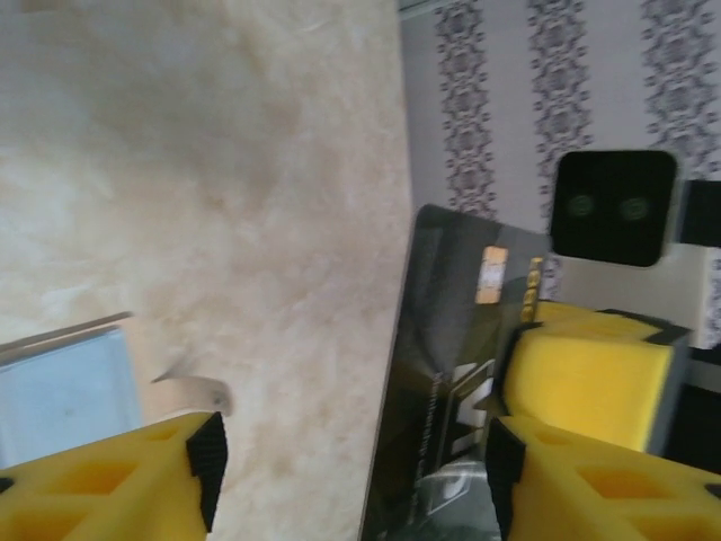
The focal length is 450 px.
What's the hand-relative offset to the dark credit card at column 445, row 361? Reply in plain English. 16 mm right, 24 mm up and 5 mm back to reach the dark credit card at column 445, row 361.
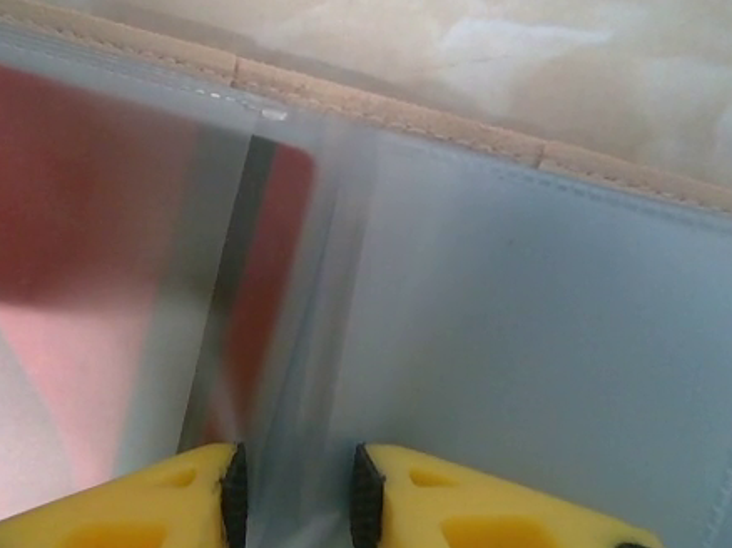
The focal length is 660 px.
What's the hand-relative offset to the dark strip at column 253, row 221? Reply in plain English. 7 mm left, 34 mm up and 12 mm forward to reach the dark strip at column 253, row 221.
